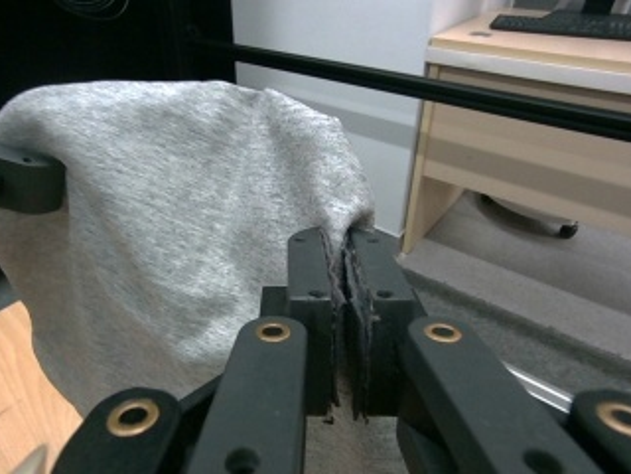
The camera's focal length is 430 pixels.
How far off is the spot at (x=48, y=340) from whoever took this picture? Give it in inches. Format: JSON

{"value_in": 7.4}

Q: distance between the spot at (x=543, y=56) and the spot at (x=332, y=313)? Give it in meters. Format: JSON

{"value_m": 1.189}

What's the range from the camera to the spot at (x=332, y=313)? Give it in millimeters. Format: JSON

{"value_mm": 82}

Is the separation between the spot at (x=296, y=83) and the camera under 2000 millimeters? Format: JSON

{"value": true}

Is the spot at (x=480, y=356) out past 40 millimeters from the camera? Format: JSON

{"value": true}

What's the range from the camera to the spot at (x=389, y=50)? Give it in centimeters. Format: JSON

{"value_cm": 123.2}

